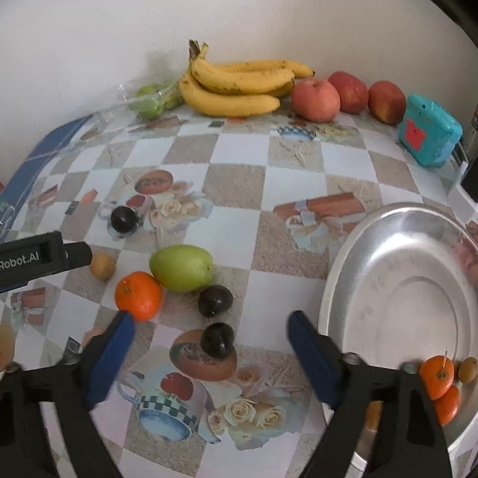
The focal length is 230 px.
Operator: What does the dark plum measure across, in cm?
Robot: 2.3 centimetres
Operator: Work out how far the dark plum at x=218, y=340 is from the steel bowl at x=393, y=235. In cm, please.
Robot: 17.7 centimetres
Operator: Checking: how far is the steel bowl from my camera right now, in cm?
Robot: 15.3 centimetres
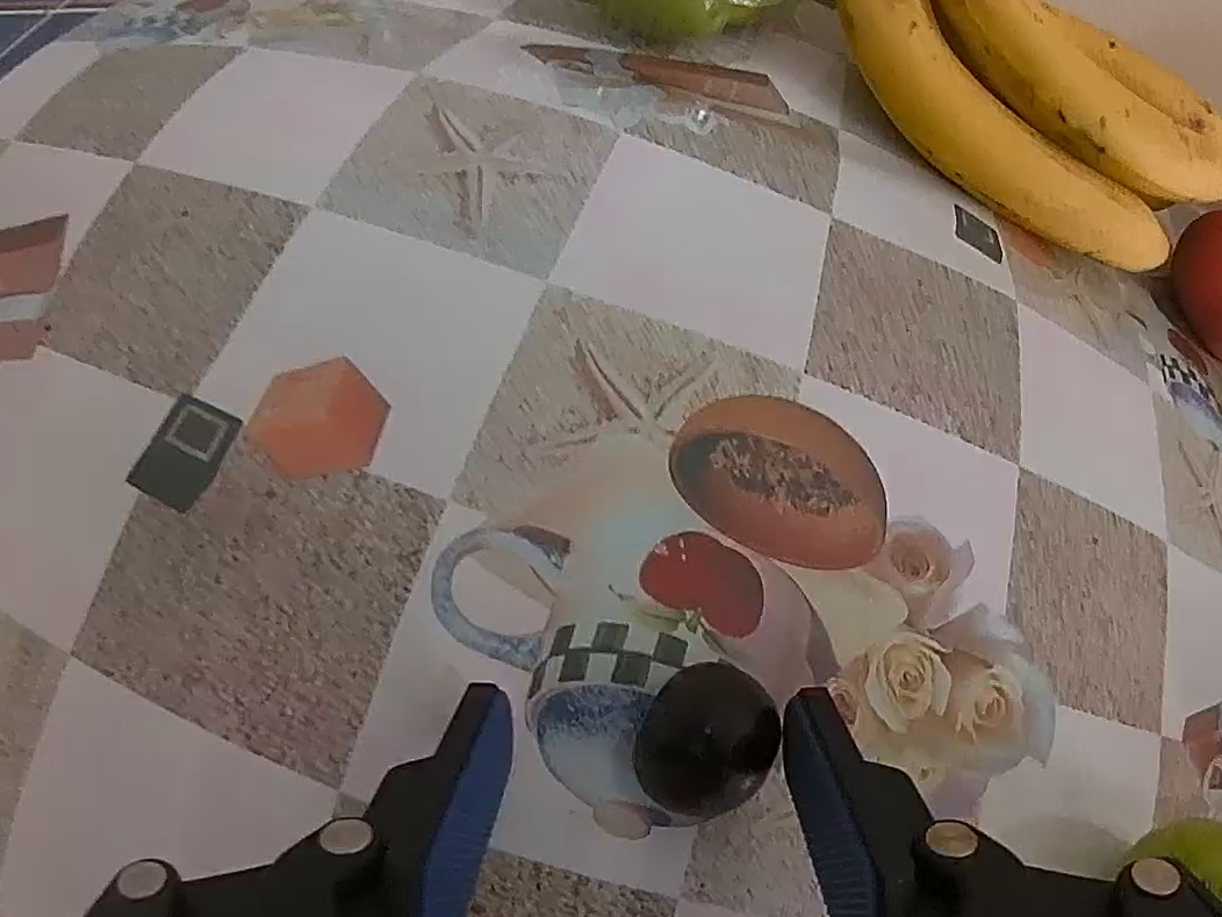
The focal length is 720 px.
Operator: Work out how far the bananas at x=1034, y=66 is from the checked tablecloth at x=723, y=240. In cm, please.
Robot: 13.9 centimetres
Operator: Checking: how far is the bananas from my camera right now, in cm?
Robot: 18.3 centimetres
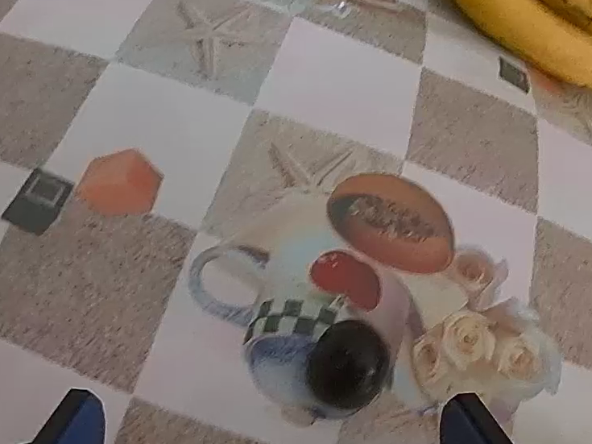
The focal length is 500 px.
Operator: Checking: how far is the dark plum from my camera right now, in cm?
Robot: 13.8 centimetres
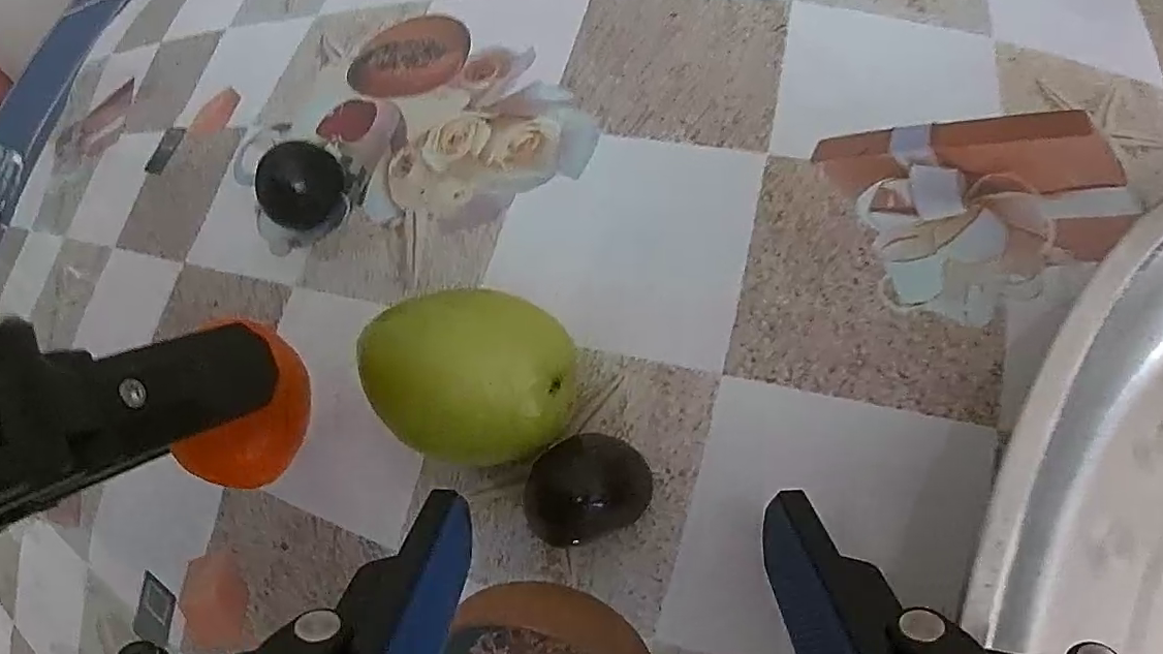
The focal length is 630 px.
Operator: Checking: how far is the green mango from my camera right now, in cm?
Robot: 11.9 centimetres
